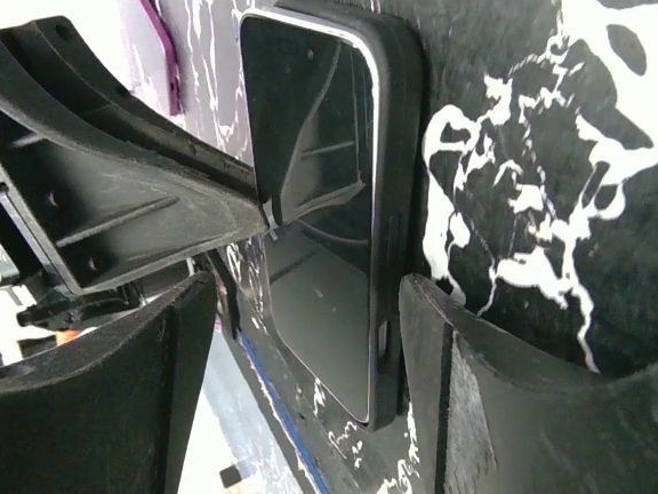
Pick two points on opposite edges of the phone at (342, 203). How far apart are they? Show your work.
Physical size ~ 14.5 cm
Edges: (327, 1), (359, 420)
Apparent size = sqrt((359 - 327)**2 + (420 - 1)**2) = 420 px
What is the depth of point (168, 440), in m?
0.10
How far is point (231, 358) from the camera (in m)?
0.51
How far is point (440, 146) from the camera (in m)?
0.12
